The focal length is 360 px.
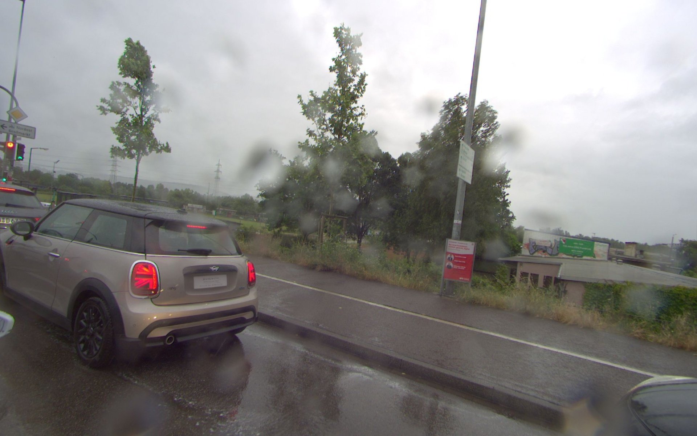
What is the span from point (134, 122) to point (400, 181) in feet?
94.9

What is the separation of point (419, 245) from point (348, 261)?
2646 centimetres

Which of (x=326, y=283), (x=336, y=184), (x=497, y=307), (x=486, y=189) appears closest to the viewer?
(x=497, y=307)

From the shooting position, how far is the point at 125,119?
16797mm

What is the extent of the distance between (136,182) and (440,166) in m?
23.8

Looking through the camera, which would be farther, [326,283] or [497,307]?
[326,283]

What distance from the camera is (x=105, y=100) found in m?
16.2

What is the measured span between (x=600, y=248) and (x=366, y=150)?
4914cm

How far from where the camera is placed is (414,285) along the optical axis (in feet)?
28.6

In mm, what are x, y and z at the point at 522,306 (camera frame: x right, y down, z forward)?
(3560, 1557, 7399)

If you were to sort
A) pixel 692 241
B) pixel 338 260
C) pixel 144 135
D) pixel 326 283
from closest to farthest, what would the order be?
pixel 326 283
pixel 338 260
pixel 144 135
pixel 692 241

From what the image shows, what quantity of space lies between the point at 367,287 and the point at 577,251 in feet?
165

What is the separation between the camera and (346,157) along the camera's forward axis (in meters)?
11.9

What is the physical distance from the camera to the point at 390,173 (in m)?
39.7

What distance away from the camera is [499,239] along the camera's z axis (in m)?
50.2

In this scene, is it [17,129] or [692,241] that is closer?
[17,129]

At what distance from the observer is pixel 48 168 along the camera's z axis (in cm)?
1928

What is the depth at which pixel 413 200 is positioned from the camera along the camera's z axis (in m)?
35.3

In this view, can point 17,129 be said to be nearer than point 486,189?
Yes

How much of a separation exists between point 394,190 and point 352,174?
2931 centimetres

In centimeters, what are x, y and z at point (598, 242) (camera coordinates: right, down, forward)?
(3276, 187, 4730)

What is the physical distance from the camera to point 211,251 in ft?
12.2

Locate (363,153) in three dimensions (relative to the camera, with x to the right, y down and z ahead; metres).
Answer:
(0.38, -2.06, 10.40)
